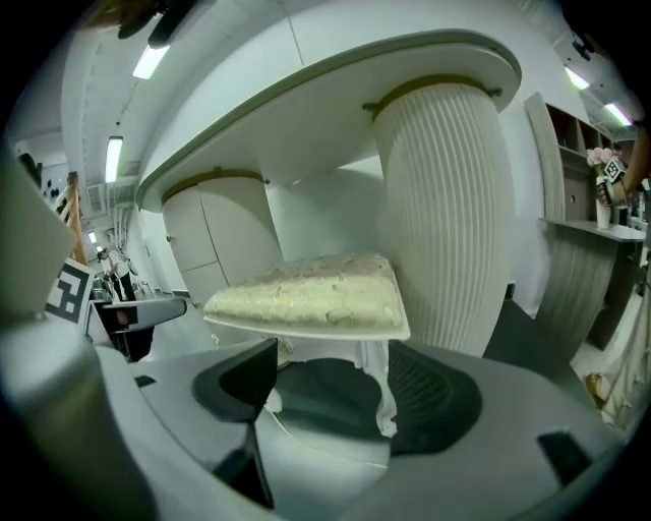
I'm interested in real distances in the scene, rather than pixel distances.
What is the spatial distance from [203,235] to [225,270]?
0.370 feet

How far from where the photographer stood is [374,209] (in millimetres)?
606

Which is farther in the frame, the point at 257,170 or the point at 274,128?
the point at 257,170

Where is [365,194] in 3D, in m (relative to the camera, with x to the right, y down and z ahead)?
(0.158, -0.273, 0.595)

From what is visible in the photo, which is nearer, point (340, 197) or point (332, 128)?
point (332, 128)

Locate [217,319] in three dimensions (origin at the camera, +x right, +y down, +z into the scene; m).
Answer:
(-0.199, 0.105, 0.234)

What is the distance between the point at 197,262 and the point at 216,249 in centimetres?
6.7

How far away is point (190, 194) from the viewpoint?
1.026 feet

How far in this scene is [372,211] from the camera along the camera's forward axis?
0.612 m

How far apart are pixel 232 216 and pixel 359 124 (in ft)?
1.308

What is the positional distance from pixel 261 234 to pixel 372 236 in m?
0.449

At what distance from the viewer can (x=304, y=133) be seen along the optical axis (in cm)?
26.9

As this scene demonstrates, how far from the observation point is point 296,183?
662 mm

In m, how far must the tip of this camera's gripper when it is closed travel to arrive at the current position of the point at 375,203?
0.606

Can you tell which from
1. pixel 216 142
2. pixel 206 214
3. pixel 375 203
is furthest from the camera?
pixel 375 203

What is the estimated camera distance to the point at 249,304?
22.0cm

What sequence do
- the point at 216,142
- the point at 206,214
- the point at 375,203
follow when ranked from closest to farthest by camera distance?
the point at 216,142, the point at 206,214, the point at 375,203

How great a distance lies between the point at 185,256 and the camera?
1.136 ft

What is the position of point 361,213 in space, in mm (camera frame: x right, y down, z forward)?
(146, -204, 630)

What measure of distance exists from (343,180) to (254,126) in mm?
448

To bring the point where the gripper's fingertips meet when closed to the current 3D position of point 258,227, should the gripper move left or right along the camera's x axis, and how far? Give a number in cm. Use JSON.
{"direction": "left", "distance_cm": 21.0}

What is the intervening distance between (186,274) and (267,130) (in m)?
0.440

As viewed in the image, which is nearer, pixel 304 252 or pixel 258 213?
pixel 258 213

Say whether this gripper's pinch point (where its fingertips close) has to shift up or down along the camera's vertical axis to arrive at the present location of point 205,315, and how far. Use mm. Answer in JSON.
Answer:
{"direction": "down", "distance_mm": 55}

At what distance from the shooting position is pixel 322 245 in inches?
29.40

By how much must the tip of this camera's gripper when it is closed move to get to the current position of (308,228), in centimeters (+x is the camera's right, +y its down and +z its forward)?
(-8.4, -21.2, 63.1)

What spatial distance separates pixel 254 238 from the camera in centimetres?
44.9
